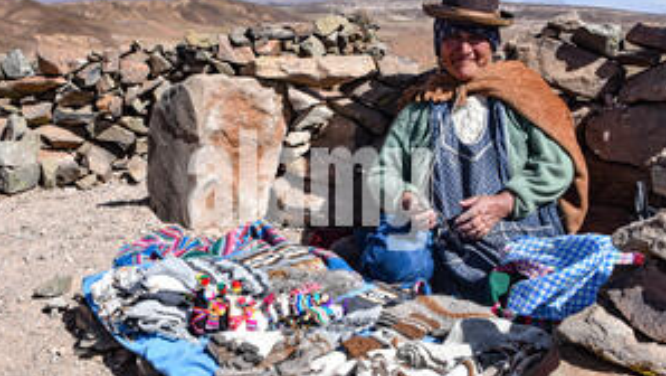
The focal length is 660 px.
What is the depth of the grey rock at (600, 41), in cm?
425.8
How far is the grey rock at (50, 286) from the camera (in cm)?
415.2
